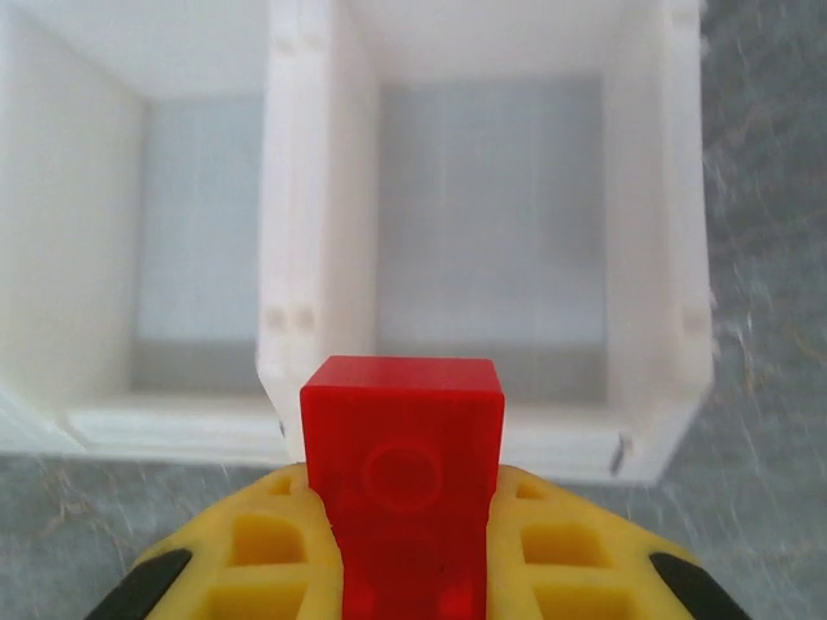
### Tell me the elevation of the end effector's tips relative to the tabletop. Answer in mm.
Approximately 131 millimetres.

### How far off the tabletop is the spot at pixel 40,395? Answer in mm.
Approximately 48 millimetres.

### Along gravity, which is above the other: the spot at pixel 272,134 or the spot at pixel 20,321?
The spot at pixel 272,134.

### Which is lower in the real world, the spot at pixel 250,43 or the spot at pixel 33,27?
The spot at pixel 250,43.

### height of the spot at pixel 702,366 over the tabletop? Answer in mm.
Approximately 76 millimetres.

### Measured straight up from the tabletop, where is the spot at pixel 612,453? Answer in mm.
Approximately 38 millimetres.

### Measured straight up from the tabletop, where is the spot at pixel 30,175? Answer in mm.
Approximately 57 millimetres.

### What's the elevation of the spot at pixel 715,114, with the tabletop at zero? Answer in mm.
Approximately 0 millimetres.

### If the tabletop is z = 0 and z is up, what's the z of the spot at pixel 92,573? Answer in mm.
Approximately 0 millimetres.

